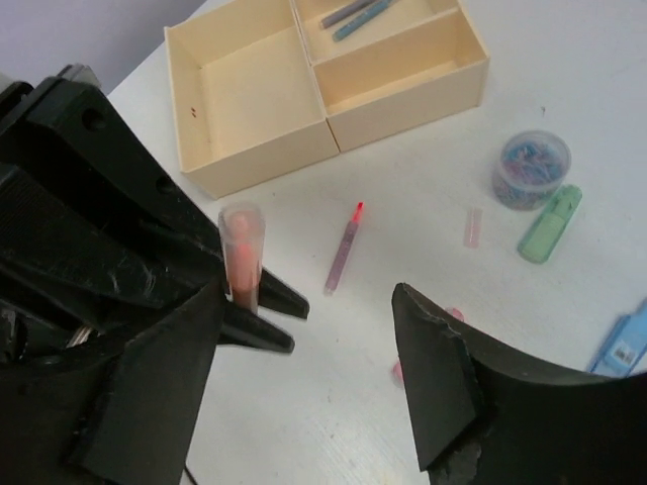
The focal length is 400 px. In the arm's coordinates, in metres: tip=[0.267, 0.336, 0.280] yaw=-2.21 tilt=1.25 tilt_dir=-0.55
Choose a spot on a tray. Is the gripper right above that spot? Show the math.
Tray: pixel (263, 172)
Going straight down, the gripper lands at: (386, 354)
Error right in the image ~ -0.129 m
Error up in the image ~ 0.204 m
Image right, in the arm's axes = (cos(yaw), sin(yaw)) = (cos(-2.21), sin(-2.21)) = (-0.597, -0.803)
Image up, in the arm's axes = (-sin(yaw), cos(yaw)) = (0.803, -0.597)
Move = error right * image right + error up * image up = -0.129 * (-0.597, -0.803) + 0.204 * (0.803, -0.597) = (0.241, -0.018) m
Goal = tip + move = (0.267, 0.336) + (0.241, -0.018) = (0.508, 0.318) m
Length of the move = sqrt(0.241**2 + (-0.018)**2) = 0.242 m
Lined up (within 0.02 m)? 0.242 >= 0.02, so no
